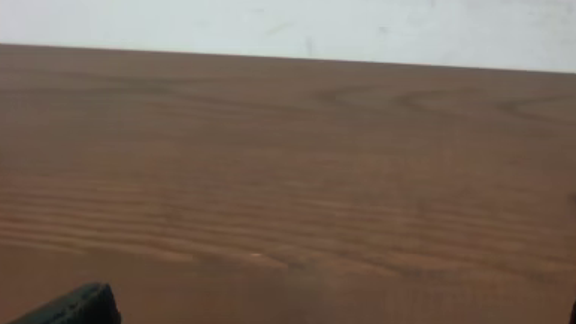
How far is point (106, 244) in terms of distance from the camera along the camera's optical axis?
0.36 metres

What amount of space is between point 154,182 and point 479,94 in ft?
1.19

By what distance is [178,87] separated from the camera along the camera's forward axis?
0.56m

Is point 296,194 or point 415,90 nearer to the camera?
point 296,194

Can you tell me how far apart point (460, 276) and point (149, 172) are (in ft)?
0.87

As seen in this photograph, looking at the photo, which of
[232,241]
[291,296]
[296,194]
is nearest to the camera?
[291,296]

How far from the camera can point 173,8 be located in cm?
61.2

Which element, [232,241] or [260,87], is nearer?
[232,241]

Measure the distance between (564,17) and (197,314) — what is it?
0.52 meters

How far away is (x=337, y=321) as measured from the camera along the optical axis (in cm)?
29.5

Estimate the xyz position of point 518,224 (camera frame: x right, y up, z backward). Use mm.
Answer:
(178, -48, -358)

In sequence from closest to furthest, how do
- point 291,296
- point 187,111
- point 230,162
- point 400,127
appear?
point 291,296 → point 230,162 → point 400,127 → point 187,111

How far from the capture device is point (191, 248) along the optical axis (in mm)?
352

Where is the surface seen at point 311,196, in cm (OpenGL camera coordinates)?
(2.0, -2.7, -39.4)

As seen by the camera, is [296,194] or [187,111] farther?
[187,111]

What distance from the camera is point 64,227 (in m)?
0.38

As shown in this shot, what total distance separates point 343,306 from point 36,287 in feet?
0.64

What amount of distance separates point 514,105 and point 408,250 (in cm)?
26.8

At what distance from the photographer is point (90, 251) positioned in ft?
1.16

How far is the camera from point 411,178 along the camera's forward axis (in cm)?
40.9

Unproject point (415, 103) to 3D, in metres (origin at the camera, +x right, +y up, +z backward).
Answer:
(0.140, 0.064, -0.516)

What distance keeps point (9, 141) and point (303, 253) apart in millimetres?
311

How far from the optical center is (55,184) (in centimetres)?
41.9
